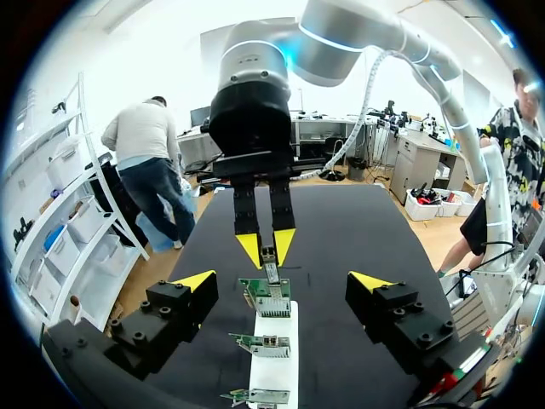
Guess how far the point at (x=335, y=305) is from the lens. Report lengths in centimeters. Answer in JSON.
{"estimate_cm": 30.9}
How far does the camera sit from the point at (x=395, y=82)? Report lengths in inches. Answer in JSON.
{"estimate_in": 76.4}
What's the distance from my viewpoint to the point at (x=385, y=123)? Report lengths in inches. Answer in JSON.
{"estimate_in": 71.0}
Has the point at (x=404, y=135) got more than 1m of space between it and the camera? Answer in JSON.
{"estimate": true}
